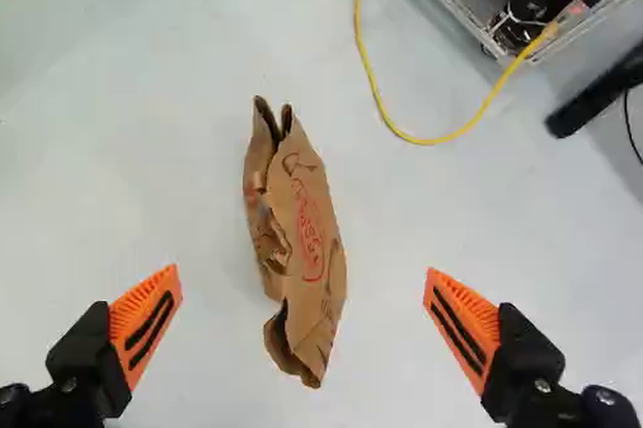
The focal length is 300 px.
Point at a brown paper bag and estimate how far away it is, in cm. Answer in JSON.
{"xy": [289, 207], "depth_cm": 41.9}
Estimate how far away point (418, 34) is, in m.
0.762
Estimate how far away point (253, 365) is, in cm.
67.6
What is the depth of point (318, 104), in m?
0.728
